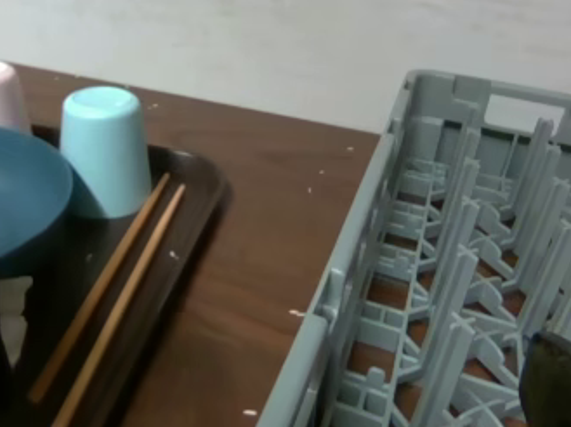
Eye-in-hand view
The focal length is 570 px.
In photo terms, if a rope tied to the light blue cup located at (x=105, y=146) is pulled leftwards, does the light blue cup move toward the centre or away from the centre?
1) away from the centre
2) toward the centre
1)
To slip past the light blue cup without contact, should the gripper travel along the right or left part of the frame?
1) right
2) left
1)
